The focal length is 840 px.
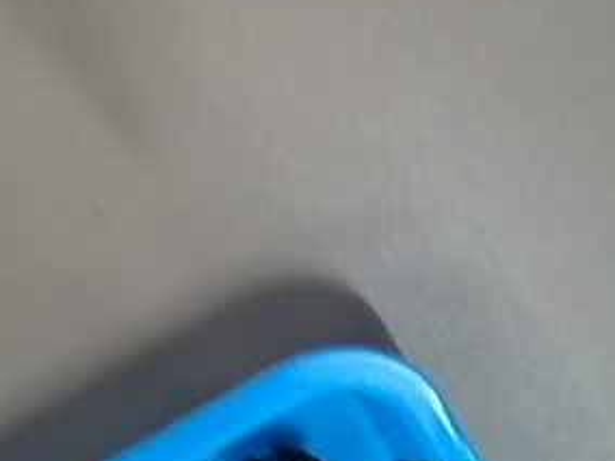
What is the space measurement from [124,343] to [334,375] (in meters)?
0.071

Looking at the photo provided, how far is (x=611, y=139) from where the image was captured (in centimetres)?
28.1

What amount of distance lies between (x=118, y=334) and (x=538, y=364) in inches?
5.73

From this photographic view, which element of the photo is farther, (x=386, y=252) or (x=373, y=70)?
(x=386, y=252)

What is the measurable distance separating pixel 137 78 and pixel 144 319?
0.079m

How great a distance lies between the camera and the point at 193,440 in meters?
0.255

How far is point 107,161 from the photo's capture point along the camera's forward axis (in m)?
0.253

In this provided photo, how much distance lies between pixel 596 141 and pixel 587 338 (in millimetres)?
70

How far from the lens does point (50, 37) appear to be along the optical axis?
237 millimetres

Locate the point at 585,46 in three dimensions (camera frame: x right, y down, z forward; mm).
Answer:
(85, -57, 268)

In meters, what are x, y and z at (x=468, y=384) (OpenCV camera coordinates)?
(0.055, 0.053, 0.304)

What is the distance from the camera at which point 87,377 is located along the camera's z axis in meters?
0.277

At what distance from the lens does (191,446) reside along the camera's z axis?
25.6 centimetres

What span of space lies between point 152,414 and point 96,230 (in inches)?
2.74

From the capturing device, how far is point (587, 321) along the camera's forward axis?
0.303 m

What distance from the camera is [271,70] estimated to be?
25.3cm

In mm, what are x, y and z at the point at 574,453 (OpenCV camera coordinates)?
(95, 80, 322)

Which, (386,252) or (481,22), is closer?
(481,22)

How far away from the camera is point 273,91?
255mm

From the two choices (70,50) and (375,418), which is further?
(375,418)

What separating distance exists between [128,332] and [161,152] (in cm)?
6.2
